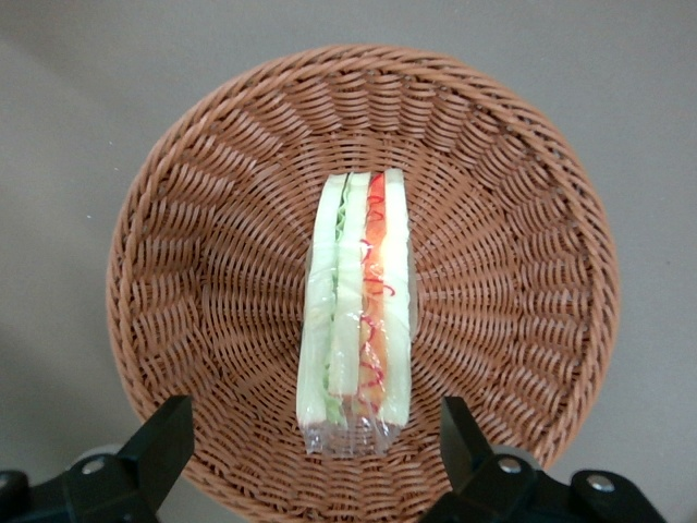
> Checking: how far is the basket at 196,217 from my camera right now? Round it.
Around 27 cm.
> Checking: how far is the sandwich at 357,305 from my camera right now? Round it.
Around 19 cm.
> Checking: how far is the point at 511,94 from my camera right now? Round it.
Around 22 cm.
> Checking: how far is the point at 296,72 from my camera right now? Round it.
Around 22 cm.
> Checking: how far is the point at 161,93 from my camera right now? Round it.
Around 28 cm.
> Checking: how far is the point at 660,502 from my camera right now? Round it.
Around 32 cm.
